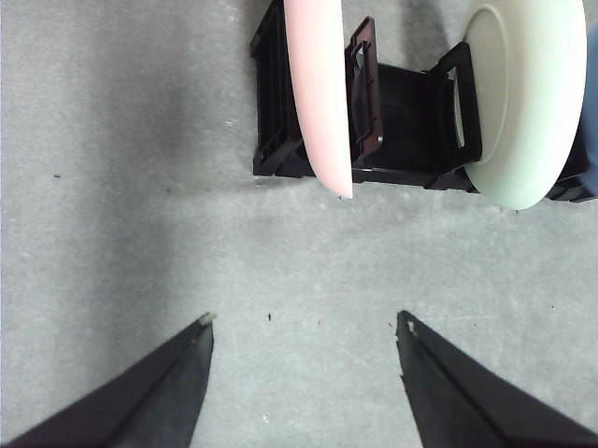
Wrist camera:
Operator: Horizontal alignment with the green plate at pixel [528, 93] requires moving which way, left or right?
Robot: right
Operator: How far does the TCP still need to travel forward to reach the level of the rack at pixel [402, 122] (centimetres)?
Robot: 31.4 cm
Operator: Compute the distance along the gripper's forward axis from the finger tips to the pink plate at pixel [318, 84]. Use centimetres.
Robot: 12.4 cm
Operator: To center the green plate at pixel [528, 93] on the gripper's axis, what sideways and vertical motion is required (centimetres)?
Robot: right: 13.9 cm, then up: 5.4 cm
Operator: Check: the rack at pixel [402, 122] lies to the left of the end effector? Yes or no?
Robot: no
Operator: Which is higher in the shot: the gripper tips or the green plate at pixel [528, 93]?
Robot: the green plate at pixel [528, 93]
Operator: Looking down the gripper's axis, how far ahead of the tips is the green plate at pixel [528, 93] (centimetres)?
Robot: 17.6 cm
